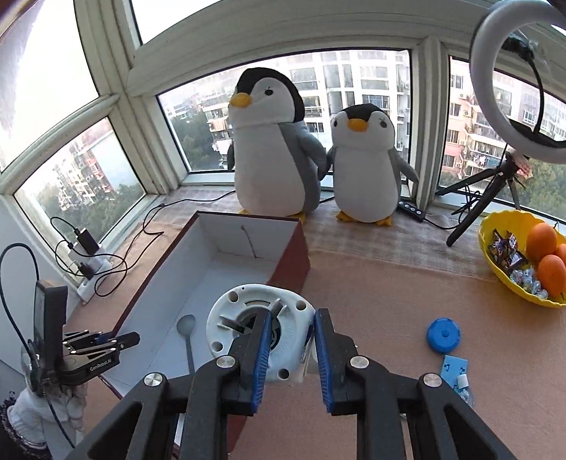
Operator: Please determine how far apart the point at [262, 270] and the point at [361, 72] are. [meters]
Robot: 0.407 m.
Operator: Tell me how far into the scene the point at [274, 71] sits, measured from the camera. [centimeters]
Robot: 35.3 cm.
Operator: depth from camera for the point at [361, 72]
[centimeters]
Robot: 36.1 cm.
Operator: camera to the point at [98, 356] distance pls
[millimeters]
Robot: 182 mm.
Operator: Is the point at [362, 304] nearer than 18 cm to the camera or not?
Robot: Nope.
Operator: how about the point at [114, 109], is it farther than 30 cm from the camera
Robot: Yep.
